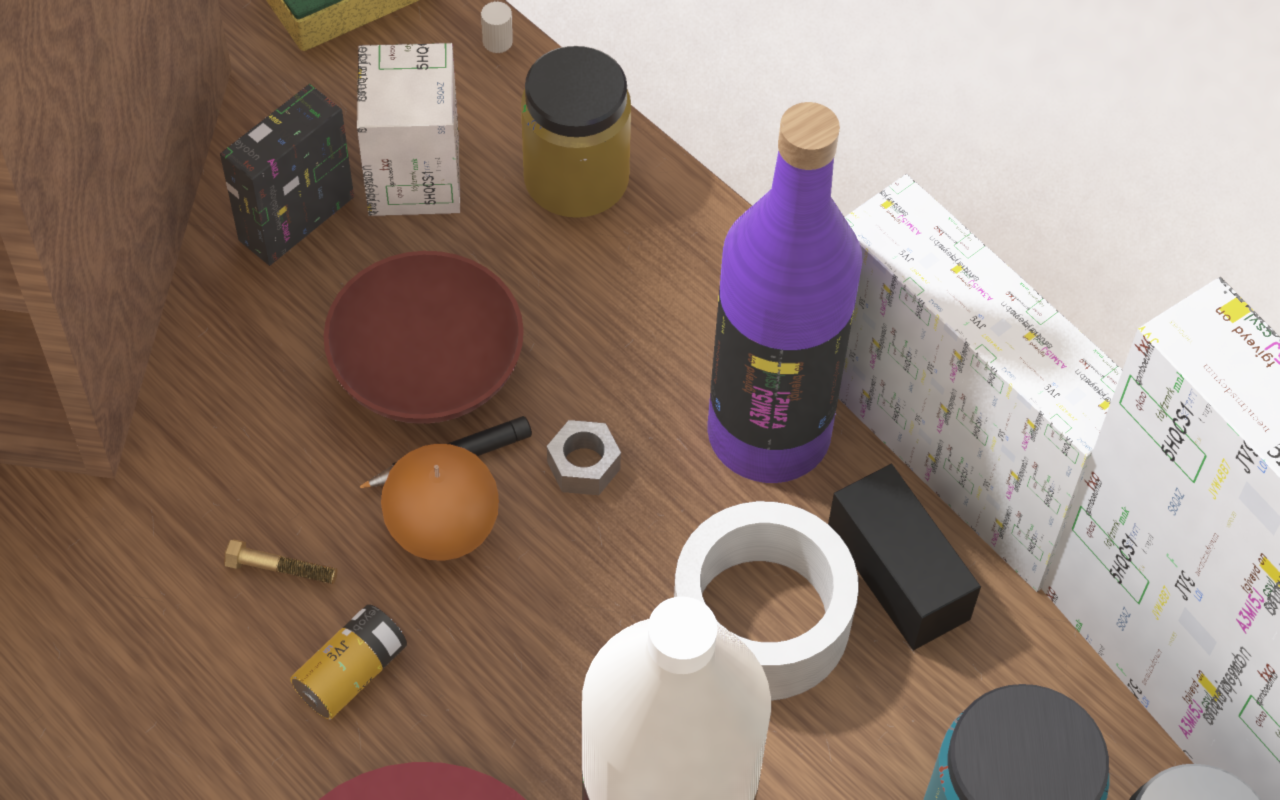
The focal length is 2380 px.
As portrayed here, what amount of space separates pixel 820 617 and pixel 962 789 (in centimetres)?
20.0

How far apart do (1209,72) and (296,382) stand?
1.305m

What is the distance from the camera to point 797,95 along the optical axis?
2.416 meters

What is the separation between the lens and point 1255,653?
1.219 meters

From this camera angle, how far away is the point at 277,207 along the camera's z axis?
1468 millimetres

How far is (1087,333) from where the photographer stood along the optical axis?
89.54 inches

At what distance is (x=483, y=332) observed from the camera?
1474 millimetres

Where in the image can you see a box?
(408, 129)

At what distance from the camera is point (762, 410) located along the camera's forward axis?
1362 mm

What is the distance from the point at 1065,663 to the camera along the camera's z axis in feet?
4.510

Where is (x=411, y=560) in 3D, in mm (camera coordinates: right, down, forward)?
(-135, 95, 1400)

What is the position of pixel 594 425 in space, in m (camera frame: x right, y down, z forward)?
(-0.027, 0.015, 1.427)

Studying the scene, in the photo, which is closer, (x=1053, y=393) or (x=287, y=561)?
(x=1053, y=393)

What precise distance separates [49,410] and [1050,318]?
1.955 ft

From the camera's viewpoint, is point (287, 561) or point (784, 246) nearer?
point (784, 246)

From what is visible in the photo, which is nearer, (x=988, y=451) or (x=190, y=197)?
(x=988, y=451)

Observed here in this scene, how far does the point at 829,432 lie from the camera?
4.662ft

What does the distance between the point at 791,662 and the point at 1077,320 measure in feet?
3.425
